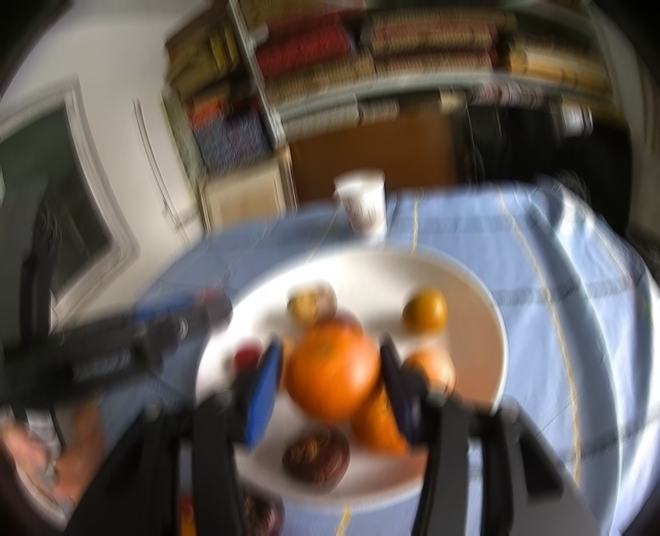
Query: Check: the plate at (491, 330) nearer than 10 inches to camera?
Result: yes
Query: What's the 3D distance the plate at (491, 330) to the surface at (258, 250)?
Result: The segment joining the plate at (491, 330) and the surface at (258, 250) has a length of 15.6 inches.
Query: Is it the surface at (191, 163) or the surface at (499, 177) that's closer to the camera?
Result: Comparing the surface at (191, 163) with the surface at (499, 177), the nearer to the camera is the surface at (499, 177).
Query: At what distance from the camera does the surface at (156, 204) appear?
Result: Relative to the camera, the surface at (156, 204) sits at a depth of 45.8 inches.
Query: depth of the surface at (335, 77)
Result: The camera is separated from the surface at (335, 77) by 34.3 inches.
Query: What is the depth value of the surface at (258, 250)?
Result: The z-distance from the camera to the surface at (258, 250) is 17.7 inches.
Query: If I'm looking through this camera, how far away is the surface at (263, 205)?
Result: The surface at (263, 205) lies at roughly 50.2 inches from the camera.
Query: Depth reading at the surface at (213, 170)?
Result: The z-distance from the camera to the surface at (213, 170) is 55.9 inches.
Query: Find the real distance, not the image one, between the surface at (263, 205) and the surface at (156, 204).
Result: The direct distance between the surface at (263, 205) and the surface at (156, 204) works out to 26.0 inches.
